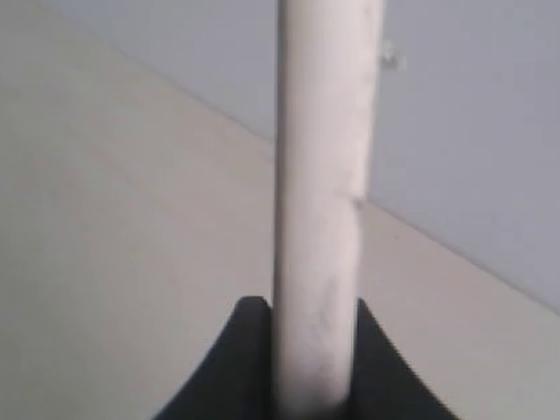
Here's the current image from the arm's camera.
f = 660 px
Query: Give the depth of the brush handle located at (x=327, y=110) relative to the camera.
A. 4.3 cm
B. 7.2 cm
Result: B
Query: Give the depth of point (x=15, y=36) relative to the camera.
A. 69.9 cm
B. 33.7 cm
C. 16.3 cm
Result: A
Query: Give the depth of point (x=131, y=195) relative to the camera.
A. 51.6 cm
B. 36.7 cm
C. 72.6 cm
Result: A
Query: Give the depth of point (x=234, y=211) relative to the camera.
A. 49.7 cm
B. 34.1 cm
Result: A
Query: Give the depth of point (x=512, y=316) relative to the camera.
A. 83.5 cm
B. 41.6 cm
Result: B
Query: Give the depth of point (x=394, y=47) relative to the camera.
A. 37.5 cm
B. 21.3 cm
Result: A
